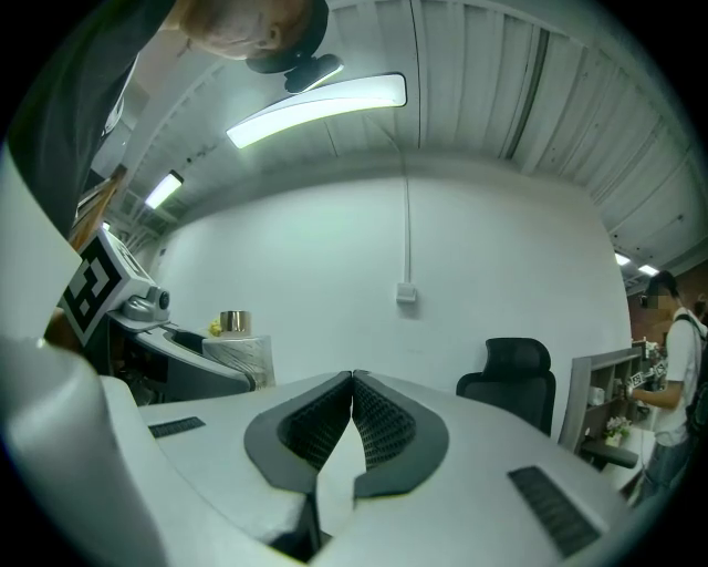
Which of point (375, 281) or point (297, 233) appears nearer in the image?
point (375, 281)

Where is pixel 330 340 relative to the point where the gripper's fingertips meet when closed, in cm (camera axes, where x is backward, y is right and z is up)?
(-63.4, -10.8, -22.4)

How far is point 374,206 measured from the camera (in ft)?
3.11

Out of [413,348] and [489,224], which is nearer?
[413,348]

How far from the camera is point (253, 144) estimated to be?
1136 mm

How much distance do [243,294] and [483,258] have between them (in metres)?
1.40

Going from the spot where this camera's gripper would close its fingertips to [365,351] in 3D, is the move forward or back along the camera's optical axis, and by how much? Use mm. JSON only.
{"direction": "forward", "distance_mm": 582}

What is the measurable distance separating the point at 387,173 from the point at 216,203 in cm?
199.6

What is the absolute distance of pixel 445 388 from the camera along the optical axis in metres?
0.56

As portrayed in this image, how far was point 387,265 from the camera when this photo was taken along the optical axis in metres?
0.80

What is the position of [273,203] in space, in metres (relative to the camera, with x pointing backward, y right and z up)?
(-1.211, -0.663, 0.630)

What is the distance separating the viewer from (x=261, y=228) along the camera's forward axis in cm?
113.5

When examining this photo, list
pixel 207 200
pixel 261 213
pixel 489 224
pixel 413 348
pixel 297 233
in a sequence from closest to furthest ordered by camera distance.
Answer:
1. pixel 413 348
2. pixel 489 224
3. pixel 297 233
4. pixel 261 213
5. pixel 207 200

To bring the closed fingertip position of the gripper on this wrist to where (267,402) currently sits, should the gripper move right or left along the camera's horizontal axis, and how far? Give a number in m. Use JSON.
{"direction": "left", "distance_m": 0.032}

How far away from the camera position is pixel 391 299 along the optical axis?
743mm

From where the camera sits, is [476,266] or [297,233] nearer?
[476,266]

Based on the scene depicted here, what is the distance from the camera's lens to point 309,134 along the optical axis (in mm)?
1075

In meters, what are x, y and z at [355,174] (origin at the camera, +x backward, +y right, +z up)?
(-1.098, 0.003, 0.773)

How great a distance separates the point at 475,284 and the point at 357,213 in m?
0.74

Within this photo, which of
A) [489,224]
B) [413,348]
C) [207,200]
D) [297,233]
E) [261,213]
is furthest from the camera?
[207,200]

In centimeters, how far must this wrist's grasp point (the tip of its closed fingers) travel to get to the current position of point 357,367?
64.9

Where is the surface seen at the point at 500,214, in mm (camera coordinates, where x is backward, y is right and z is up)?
(-757, 852, 388)

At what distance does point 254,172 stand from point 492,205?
2120 millimetres

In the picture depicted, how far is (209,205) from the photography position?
1621 mm

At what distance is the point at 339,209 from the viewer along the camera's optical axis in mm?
1003

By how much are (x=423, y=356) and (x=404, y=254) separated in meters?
0.48

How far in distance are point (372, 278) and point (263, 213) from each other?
105.8cm
